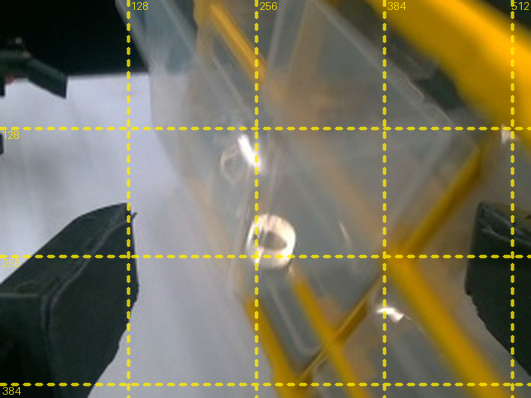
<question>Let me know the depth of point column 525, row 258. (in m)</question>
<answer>about 0.078 m</answer>
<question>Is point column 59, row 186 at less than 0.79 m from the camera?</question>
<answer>yep</answer>
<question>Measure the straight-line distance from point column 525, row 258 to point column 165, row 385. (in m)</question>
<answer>about 0.323 m</answer>
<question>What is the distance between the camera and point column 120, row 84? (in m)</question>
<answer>about 0.580 m</answer>
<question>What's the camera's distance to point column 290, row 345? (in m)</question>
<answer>about 0.338 m</answer>
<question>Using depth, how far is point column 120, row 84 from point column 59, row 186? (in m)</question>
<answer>about 0.195 m</answer>
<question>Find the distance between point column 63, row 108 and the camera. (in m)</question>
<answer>about 0.527 m</answer>
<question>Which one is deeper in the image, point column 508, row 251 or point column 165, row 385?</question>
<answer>point column 165, row 385</answer>
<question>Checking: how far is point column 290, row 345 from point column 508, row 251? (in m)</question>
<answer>about 0.279 m</answer>
